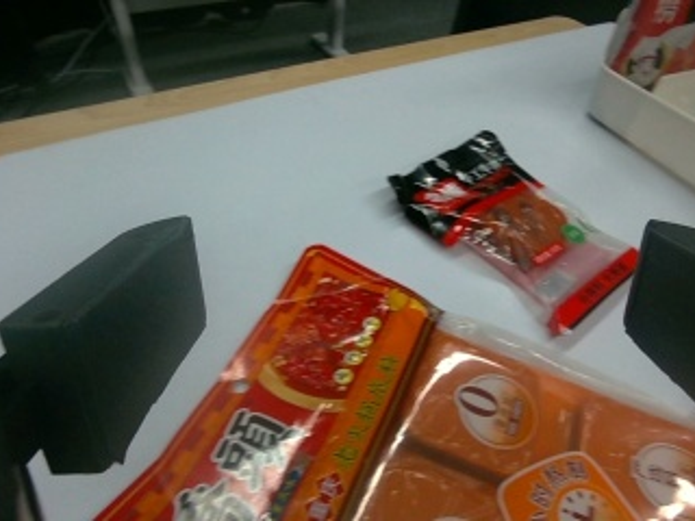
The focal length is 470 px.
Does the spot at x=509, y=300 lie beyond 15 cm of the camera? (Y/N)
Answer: Y
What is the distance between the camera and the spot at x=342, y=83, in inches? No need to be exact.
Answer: Around 17 in
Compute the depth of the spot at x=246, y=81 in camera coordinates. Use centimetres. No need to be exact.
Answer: Around 46 cm
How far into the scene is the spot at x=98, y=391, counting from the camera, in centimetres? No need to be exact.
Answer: Around 6 cm
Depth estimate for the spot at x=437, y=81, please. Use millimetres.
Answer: Around 463 mm
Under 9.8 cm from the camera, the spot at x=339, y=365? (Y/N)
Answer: N
